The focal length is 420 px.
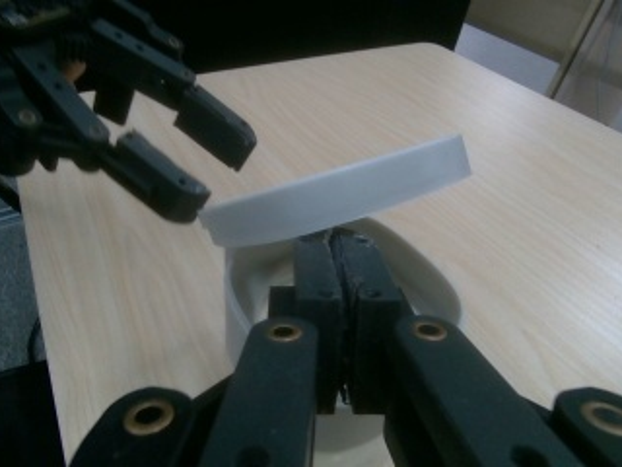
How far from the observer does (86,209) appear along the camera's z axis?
0.32m

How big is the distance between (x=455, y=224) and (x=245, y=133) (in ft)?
0.69

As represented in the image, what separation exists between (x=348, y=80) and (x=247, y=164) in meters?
0.23

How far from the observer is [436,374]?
0.209ft

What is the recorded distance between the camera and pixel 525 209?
0.37m

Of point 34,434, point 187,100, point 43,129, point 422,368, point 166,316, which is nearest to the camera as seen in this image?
point 422,368

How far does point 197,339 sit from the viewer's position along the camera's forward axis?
24.4 centimetres

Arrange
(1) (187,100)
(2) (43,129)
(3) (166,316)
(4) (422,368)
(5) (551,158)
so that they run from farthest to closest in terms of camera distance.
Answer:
(5) (551,158) > (3) (166,316) > (1) (187,100) > (2) (43,129) > (4) (422,368)

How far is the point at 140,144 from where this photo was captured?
0.16 metres

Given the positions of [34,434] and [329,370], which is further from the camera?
[34,434]

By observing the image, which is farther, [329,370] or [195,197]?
[195,197]

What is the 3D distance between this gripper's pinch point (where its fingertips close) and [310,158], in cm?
29.4

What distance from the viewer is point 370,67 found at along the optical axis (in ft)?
1.88

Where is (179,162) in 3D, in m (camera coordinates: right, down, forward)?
(-0.117, -0.063, 0.371)

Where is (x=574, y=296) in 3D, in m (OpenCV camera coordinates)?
(0.181, 0.044, 0.298)

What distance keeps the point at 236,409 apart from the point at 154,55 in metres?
0.19

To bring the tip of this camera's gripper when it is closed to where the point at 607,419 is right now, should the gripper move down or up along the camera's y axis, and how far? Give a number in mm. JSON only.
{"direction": "down", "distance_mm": 19}

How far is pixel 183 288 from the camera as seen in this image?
0.27m

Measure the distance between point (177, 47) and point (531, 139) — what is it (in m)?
0.40

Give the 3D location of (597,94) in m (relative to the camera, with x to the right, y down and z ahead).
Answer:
(0.694, -0.337, 1.052)

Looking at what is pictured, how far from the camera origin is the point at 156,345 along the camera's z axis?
0.24 meters

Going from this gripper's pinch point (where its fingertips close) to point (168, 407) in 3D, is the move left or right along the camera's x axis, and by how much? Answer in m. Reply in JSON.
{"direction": "left", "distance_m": 0.024}

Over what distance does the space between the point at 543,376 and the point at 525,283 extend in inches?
2.95

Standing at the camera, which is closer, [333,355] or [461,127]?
[333,355]

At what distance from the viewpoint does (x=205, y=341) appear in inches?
9.56

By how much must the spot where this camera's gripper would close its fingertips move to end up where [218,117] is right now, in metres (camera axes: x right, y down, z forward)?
(-0.047, -0.062, 0.086)

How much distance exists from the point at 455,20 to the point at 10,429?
99.7 cm
